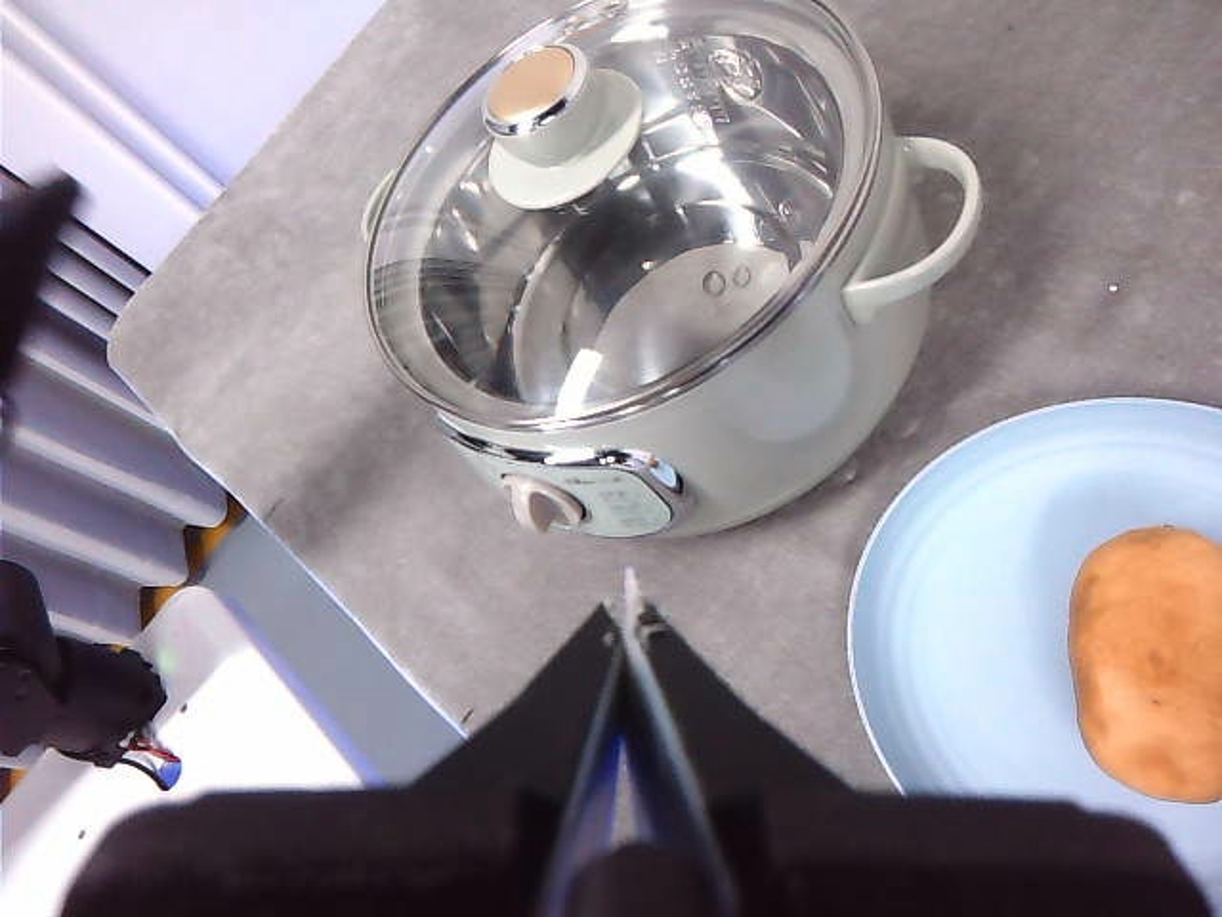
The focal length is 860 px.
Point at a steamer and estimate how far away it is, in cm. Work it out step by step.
Location: (764, 411)
Edges: (460, 448), (874, 71)
Span in pixels = sqrt((874 - 460)^2 + (448 - 71)^2) = 560 px
True span ≈ 22.4 cm
Distance from the camera = focal length * true span / span in pixels = 860 * 22.4 / 560 = 34.4 cm
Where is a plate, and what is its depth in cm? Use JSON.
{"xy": [957, 614], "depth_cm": 36.1}
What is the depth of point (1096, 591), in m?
0.303
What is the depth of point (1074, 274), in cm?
41.1
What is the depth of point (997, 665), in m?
0.347
